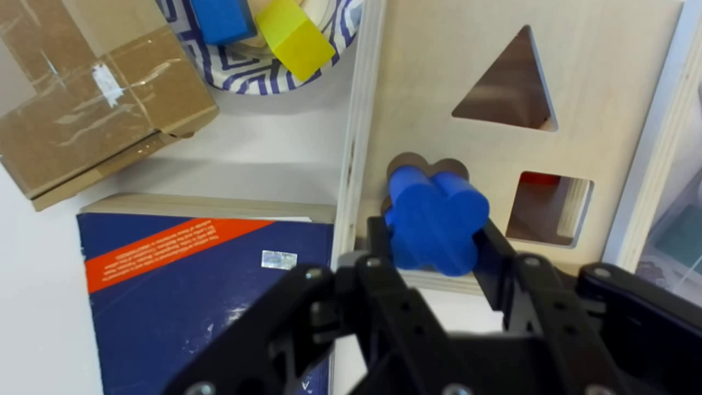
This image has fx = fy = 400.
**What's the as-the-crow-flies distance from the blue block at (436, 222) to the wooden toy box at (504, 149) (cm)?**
6.0 centimeters

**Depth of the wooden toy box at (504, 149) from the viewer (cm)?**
18.5 centimeters

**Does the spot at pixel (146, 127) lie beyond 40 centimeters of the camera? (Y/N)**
N

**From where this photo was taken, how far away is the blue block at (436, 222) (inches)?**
6.0 inches

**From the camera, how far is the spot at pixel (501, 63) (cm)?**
17.6 centimeters

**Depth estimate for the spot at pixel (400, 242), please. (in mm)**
154 millimeters

